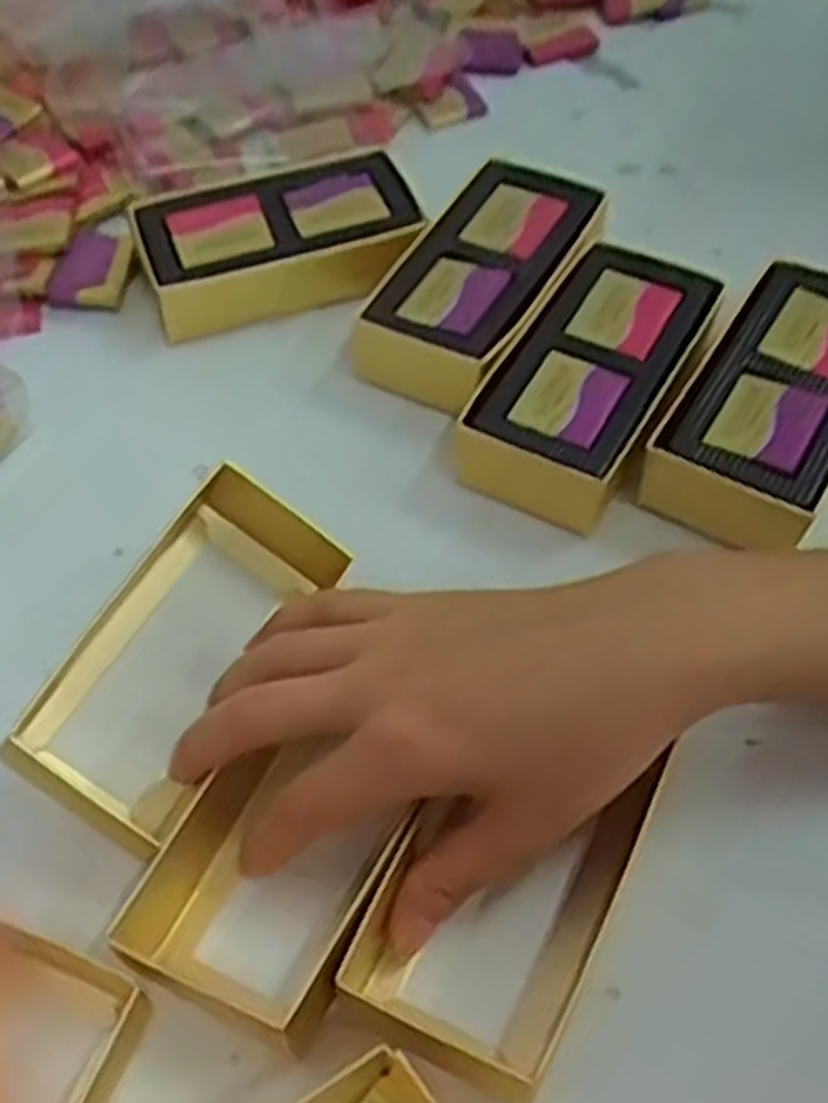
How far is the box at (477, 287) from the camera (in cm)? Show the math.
Edge pixels: (552, 172), (385, 389)
True span ≈ 11.0 cm
Apparent span = √((552 - 385)² + (389 - 172)²) = 274 px
Focal length ≈ 1090 px
Distance = focal length × true span / apparent span = 1090 × 11.0 / 274 = 43.8 cm
